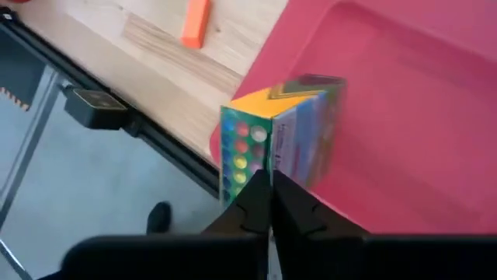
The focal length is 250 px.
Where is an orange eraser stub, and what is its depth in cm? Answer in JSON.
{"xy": [194, 33], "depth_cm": 26.7}
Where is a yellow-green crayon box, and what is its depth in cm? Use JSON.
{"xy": [278, 120], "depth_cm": 10.2}
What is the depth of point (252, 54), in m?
0.253
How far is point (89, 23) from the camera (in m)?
0.336
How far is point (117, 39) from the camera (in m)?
0.318
